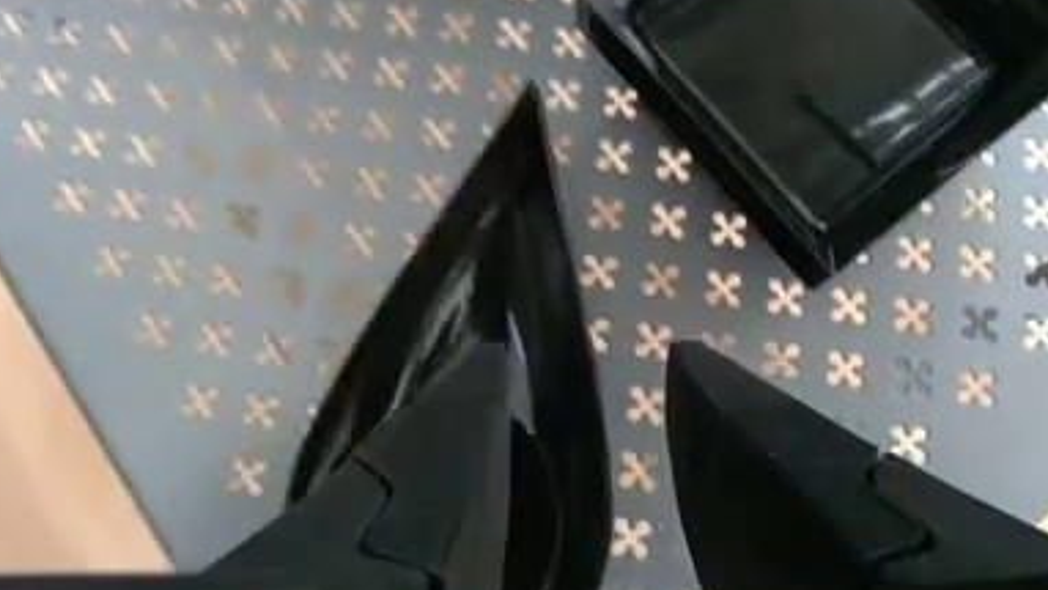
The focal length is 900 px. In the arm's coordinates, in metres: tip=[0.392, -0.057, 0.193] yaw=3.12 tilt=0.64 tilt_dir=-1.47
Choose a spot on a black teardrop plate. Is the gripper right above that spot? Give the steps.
Black teardrop plate: at (470, 311)
Going straight down, the gripper lands at: (608, 419)
Offset right in the image ≈ -0.022 m
Offset up in the image ≈ 0.018 m
Image right, in the arm's axes = (cos(yaw), sin(yaw)) = (cos(3.12), sin(3.12)) = (-1.000, 0.022)
Image up, in the arm's axes = (-sin(yaw), cos(yaw)) = (-0.022, -1.000)
Move = offset right * image right + offset up * image up = -0.022 * (-1.000, 0.022) + 0.018 * (-0.022, -1.000) = (0.022, -0.018) m
Target = tip + move = (0.392, -0.057) + (0.022, -0.018) = (0.414, -0.075) m
Length of the move = sqrt(0.022^2 + (-0.018)^2) = 0.028 m
Lined up (within 0.02 m)? 0.028 >= 0.02, so no
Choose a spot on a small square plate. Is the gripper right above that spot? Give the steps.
Small square plate: at (851, 26)
Going straight down, the gripper lands at: (608, 419)
Offset right in the image ≈ 0.043 m
Offset up in the image ≈ 0.065 m
Image right, in the arm's axes = (cos(yaw), sin(yaw)) = (cos(3.12), sin(3.12)) = (-1.000, 0.022)
Image up, in the arm's axes = (-sin(yaw), cos(yaw)) = (-0.022, -1.000)
Move = offset right * image right + offset up * image up = 0.043 * (-1.000, 0.022) + 0.065 * (-0.022, -1.000) = (-0.044, -0.064) m
Target = tip + move = (0.392, -0.057) + (-0.044, -0.064) = (0.348, -0.121) m
Length of the move = sqrt((-0.044)^2 + (-0.064)^2) = 0.078 m
Lined up (within 0.02 m)? 0.078 >= 0.02, so no
